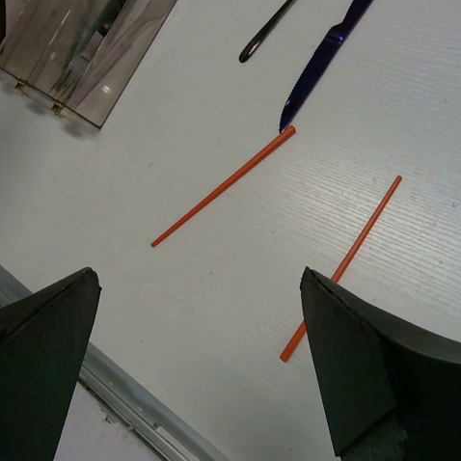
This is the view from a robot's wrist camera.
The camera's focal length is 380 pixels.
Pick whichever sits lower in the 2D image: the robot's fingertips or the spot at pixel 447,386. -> The spot at pixel 447,386
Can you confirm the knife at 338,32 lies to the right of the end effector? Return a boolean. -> True
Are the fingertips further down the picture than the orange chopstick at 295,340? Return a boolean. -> False
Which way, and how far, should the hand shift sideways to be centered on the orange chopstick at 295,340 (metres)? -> right 0.076
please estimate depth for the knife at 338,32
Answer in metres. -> 0.366
